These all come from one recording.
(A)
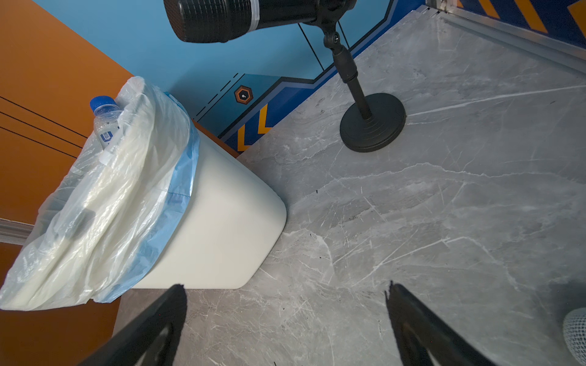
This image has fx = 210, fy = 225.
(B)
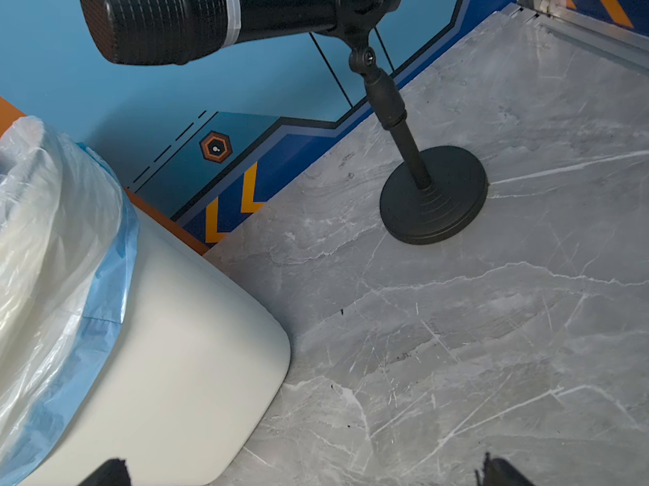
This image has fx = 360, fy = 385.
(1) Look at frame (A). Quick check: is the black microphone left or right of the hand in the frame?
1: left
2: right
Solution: 1
